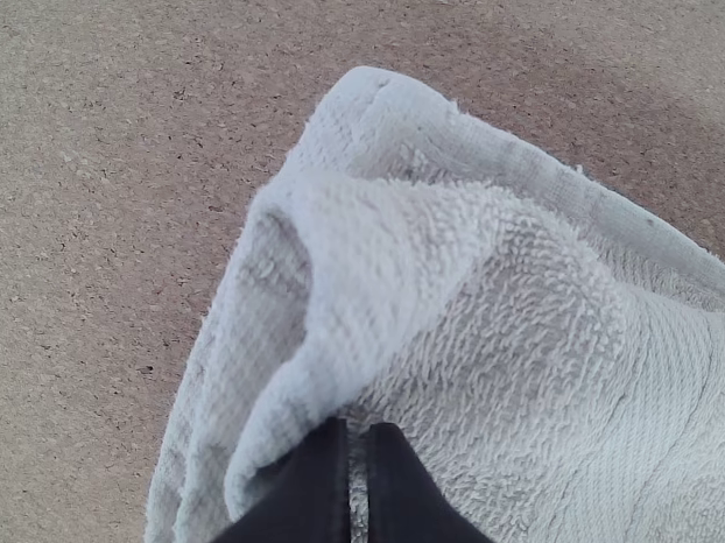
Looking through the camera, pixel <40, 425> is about 13.0 cm away.
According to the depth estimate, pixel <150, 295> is 13.4 cm from the camera.
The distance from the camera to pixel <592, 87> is 14.7 cm.
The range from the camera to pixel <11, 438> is 12.9 cm.
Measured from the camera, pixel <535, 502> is 12.6 cm away.
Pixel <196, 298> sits 13.5 cm from the camera.
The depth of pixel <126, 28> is 13.5 cm.
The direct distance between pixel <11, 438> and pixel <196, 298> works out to 6.1 cm.
